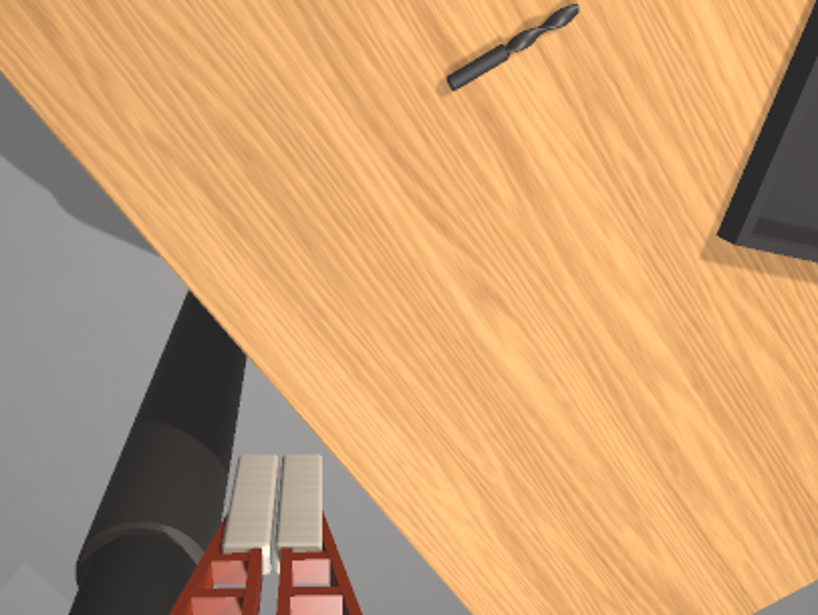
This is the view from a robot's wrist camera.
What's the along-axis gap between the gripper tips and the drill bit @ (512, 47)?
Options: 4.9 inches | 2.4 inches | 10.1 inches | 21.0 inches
10.1 inches
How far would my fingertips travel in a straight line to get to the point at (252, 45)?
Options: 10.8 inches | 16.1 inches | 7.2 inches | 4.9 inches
10.8 inches
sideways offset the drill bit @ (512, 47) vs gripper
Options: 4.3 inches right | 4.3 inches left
4.3 inches right
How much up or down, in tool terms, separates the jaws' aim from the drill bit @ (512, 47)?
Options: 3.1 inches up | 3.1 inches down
3.1 inches up
